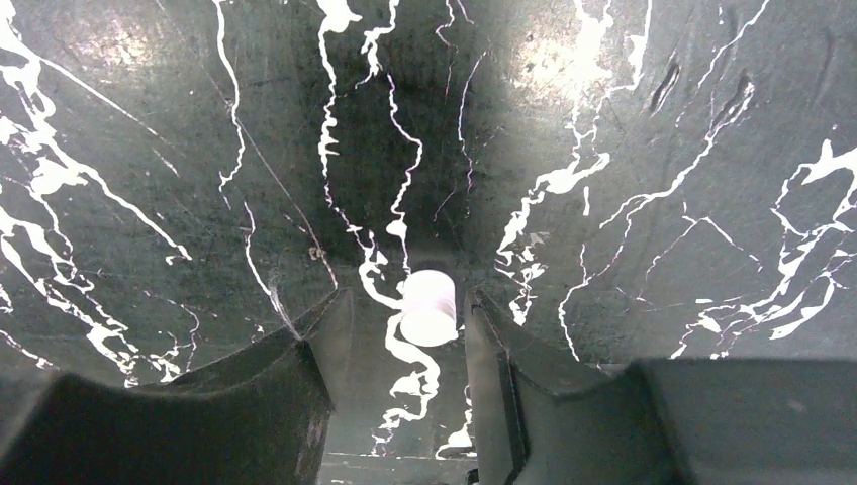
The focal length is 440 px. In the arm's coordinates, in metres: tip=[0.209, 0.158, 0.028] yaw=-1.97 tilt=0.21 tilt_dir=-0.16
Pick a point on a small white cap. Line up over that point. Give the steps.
Small white cap: pixel (429, 307)
Spot straight below the gripper: (409, 264)
Offset right in the image ~ 0.008 m
Offset up in the image ~ -0.005 m
Image right, in the arm's axes = (cos(yaw), sin(yaw)) = (cos(-1.97), sin(-1.97)) = (-0.389, -0.921)
Image up, in the arm's axes = (-sin(yaw), cos(yaw)) = (0.921, -0.389)
Move = offset right * image right + offset up * image up = 0.008 * (-0.389, -0.921) + (-0.005) * (0.921, -0.389) = (-0.008, -0.005) m
New position = tip + move = (0.209, 0.158) + (-0.008, -0.005) = (0.201, 0.153) m
Distance to move = sqrt((-0.008)**2 + (-0.005)**2) = 0.009 m
Lined up already (within 0.02 m)? 0.009 < 0.02, so yes
